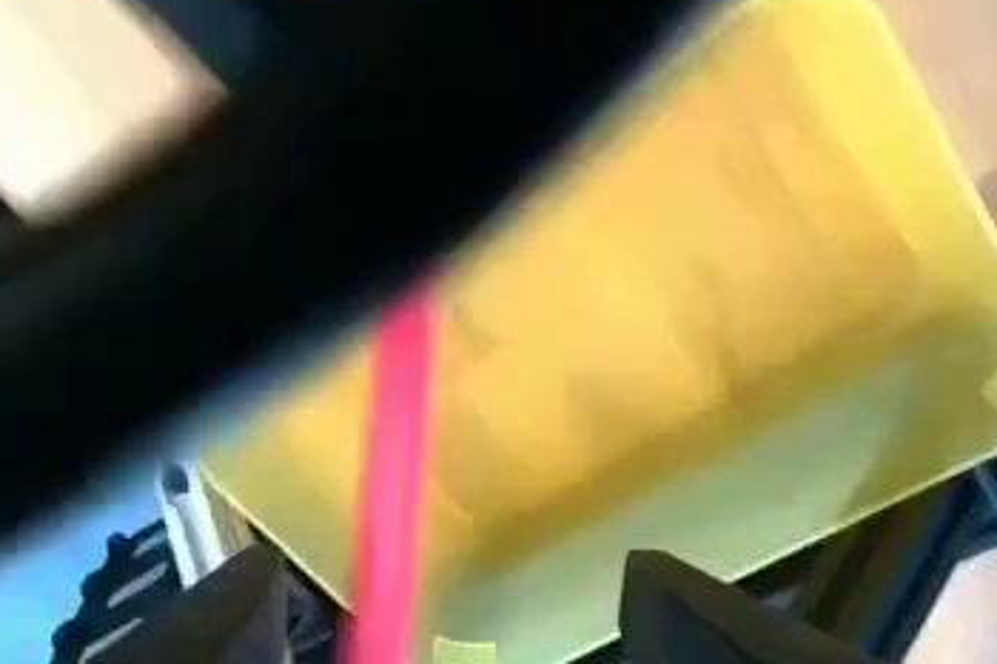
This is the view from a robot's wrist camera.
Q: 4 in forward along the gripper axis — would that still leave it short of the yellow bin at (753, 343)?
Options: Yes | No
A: Yes
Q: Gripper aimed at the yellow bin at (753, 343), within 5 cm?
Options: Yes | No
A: No
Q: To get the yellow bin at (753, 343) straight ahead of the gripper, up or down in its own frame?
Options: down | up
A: down
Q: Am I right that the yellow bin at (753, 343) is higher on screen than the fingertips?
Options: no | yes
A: yes
